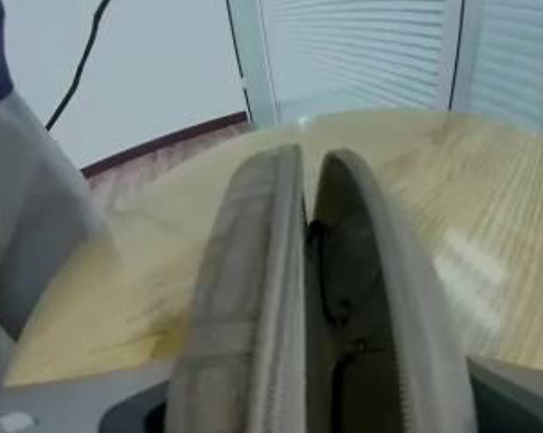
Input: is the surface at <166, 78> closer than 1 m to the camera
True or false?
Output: false
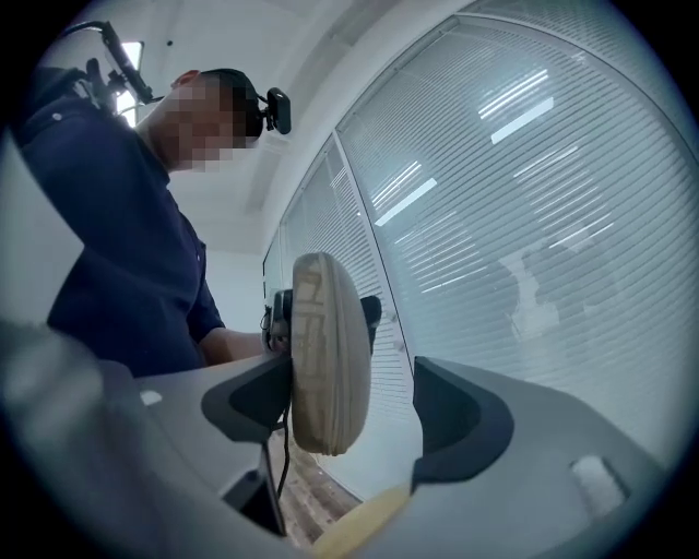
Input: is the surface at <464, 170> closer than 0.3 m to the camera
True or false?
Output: false
